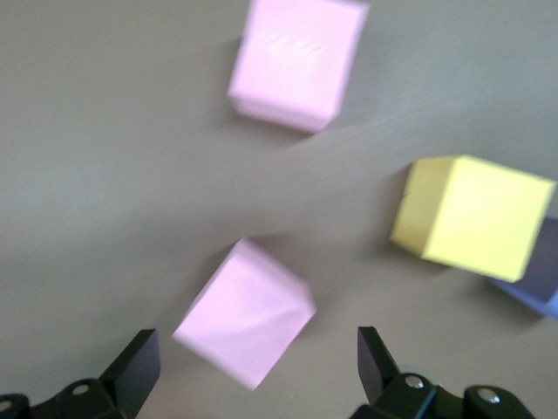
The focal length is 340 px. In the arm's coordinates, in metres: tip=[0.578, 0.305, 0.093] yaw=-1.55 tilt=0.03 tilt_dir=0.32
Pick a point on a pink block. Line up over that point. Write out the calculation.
Pink block: pixel (243, 324)
Spot straight below the gripper: (262, 305)
Error right in the image ≈ -0.012 m
Error up in the image ≈ -0.012 m
Image right, in the arm's axes = (cos(yaw), sin(yaw)) = (cos(-1.55), sin(-1.55)) = (0.021, -1.000)
Image up, in the arm's axes = (-sin(yaw), cos(yaw)) = (1.000, 0.021)
Move = error right × image right + error up × image up = -0.012 × (0.021, -1.000) + (-0.012) × (1.000, 0.021) = (-0.012, 0.012) m
Goal = tip + move = (0.578, 0.305) + (-0.012, 0.012) = (0.566, 0.317) m
Distance to move = √((-0.012)² + 0.012²) = 0.017 m
Lined up before moving (within 0.02 m)? 0.017 < 0.02, so yes
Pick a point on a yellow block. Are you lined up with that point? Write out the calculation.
Yellow block: pixel (470, 218)
Spot straight below the gripper: (262, 305)
Error right in the image ≈ 0.122 m
Error up in the image ≈ 0.049 m
Image right, in the arm's axes = (cos(yaw), sin(yaw)) = (cos(-1.55), sin(-1.55)) = (0.021, -1.000)
Image up, in the arm's axes = (-sin(yaw), cos(yaw)) = (1.000, 0.021)
Move = error right × image right + error up × image up = 0.122 × (0.021, -1.000) + 0.049 × (1.000, 0.021) = (0.052, -0.121) m
Goal = tip + move = (0.578, 0.305) + (0.052, -0.121) = (0.630, 0.184) m
Distance to move = √(0.052² + (-0.121)²) = 0.132 m
Lined up (within 0.02 m)? 0.132 ≥ 0.02, so no
